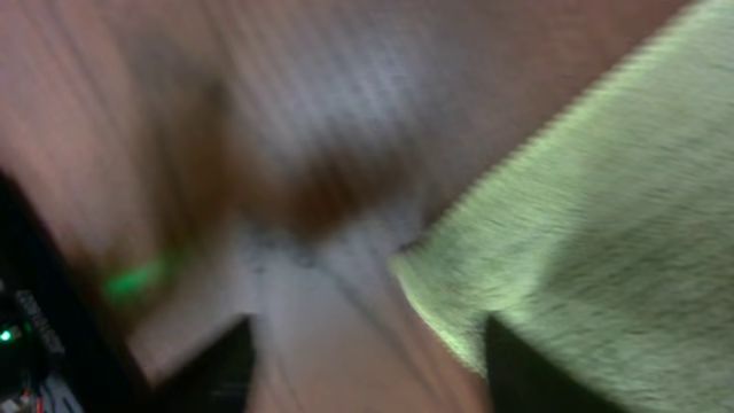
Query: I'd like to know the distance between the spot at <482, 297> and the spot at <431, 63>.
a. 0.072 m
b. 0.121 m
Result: a.
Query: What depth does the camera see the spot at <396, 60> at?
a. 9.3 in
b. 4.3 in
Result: b.
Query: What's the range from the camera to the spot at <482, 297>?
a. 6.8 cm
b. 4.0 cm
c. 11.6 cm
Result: c.
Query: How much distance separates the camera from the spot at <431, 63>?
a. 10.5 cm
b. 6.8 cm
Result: a.
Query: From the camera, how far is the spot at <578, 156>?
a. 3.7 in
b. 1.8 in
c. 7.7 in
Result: a.
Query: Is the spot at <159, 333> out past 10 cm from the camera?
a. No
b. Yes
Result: b.
